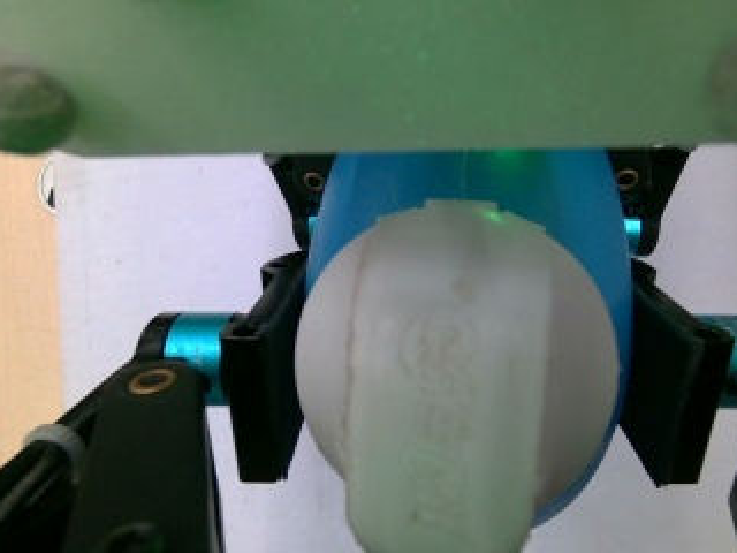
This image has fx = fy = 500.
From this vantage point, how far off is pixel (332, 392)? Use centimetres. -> 7.1
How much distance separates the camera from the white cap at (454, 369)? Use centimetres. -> 5.4
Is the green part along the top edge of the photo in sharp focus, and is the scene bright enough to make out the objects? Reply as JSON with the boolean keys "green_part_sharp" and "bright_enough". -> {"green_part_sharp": false, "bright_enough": true}
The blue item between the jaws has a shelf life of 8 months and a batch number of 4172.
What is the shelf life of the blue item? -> The blue item has a shelf life of 8 months.
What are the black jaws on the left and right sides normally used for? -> They are used for gripping and holding objects.
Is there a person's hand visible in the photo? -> No, there is no person's hand visible.
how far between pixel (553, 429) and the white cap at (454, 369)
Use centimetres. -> 2.3
